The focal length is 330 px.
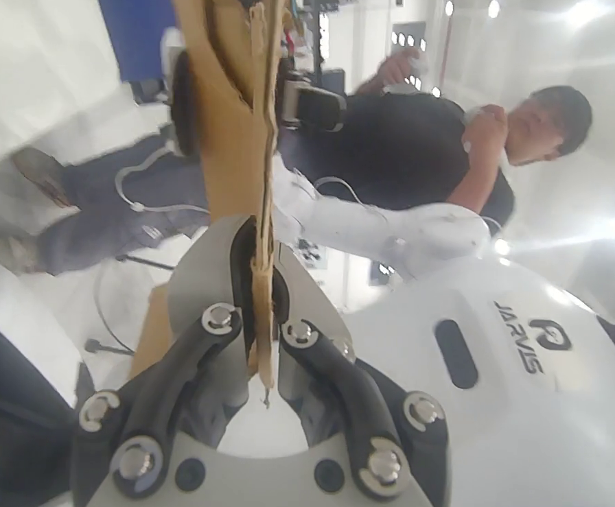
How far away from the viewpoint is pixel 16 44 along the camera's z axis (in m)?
0.324

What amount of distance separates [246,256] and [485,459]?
10.74 inches

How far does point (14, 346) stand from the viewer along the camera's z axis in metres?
0.588

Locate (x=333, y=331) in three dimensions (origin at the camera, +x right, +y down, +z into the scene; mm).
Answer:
(7, 22, 94)

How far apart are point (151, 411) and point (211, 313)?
0.091ft

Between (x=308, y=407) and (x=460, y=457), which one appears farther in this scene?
(x=460, y=457)

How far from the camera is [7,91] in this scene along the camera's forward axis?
0.315 m

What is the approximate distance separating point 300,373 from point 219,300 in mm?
33

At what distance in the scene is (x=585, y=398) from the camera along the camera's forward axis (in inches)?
10.82

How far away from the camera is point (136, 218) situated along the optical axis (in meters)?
0.913

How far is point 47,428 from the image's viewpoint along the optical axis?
0.618 m

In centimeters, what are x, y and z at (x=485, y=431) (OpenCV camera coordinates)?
(14.1, 14.1, 27.4)

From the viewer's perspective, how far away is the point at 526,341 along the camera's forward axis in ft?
0.991

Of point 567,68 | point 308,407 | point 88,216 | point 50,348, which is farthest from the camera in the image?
point 567,68

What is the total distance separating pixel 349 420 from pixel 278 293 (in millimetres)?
46

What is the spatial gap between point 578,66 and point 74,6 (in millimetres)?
6178

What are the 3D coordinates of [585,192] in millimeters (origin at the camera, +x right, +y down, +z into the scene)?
(3745, -822, 4710)

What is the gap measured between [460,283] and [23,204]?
1.285 metres

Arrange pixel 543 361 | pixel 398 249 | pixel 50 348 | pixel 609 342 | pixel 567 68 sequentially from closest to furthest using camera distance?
1. pixel 543 361
2. pixel 609 342
3. pixel 398 249
4. pixel 50 348
5. pixel 567 68

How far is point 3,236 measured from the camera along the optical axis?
34.83 inches

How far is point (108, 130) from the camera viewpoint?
1.488m

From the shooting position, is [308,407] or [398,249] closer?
[308,407]

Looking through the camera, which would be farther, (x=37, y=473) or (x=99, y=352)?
(x=99, y=352)
